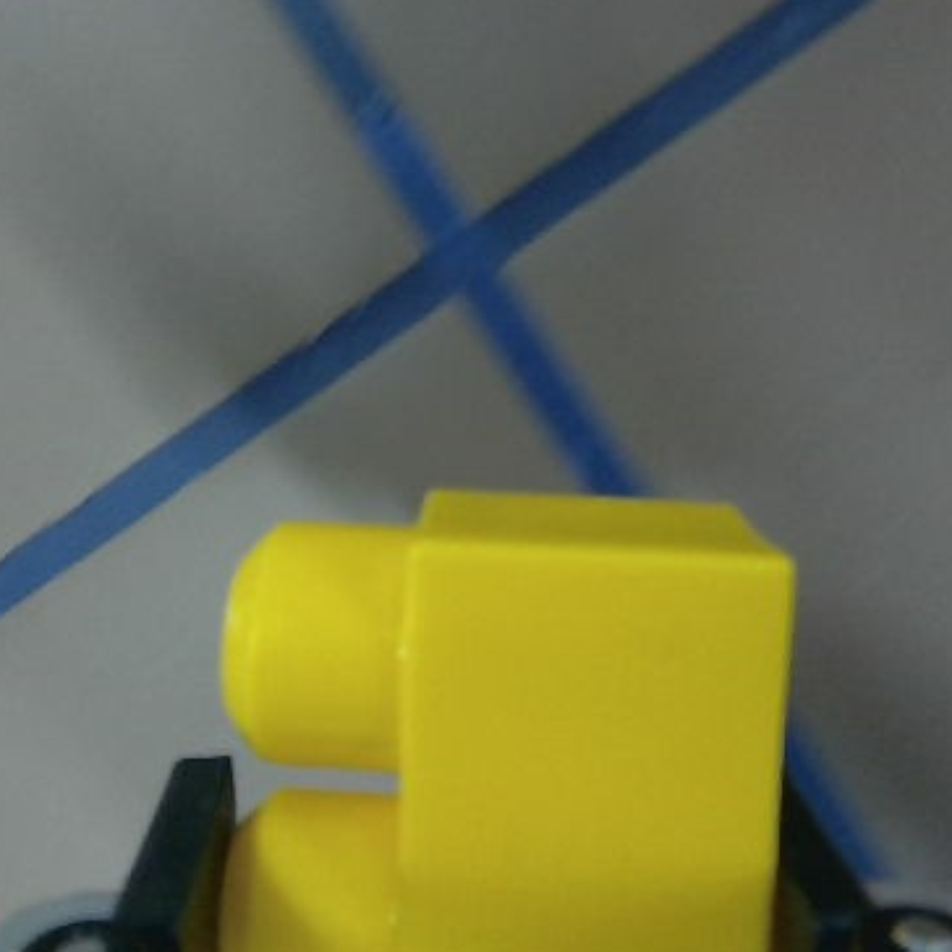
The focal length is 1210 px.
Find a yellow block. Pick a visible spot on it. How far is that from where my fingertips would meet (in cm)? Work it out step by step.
Where the fingertips would meet: pixel (482, 800), depth ≈ 16.0 cm
Yellow block: pixel (566, 663), depth ≈ 12.8 cm
Ahead = object depth − fingertip depth = 12.8 − 16.0 = -3.2 cm
Right of the fingertips ≈ 0.6 cm
Down from the fingertips ≈ -2.6 cm
Total distance = √(ahead² + right² + down²) = √((-3.2)² + 0.6² + (-2.6)²) = 4.2 cm
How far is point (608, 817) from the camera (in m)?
0.13
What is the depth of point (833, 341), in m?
0.23
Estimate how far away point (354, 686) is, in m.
0.14
